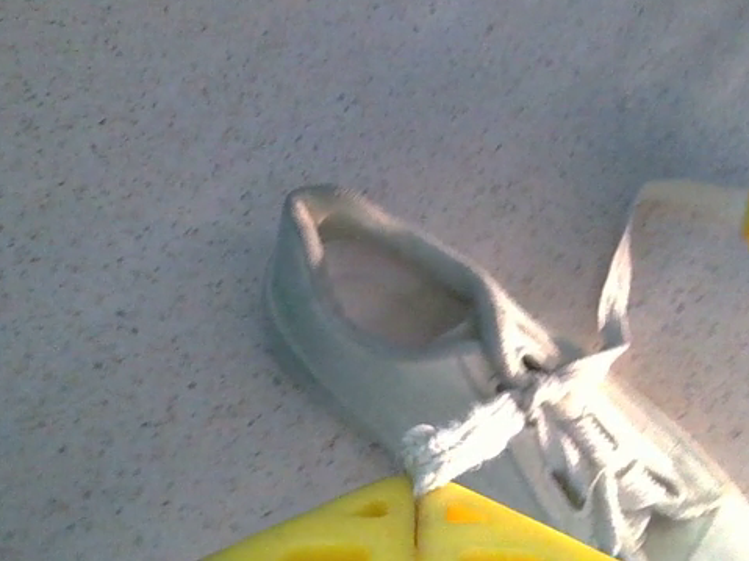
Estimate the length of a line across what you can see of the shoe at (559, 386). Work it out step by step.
Physical size ≈ 20.1 cm
Endpoints: (280, 222), (742, 494)
Apparent size = √((742 - 280)² + (494 - 222)²) = 536 px
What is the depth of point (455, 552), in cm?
7.0
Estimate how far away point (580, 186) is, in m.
0.335
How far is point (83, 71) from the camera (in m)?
0.355
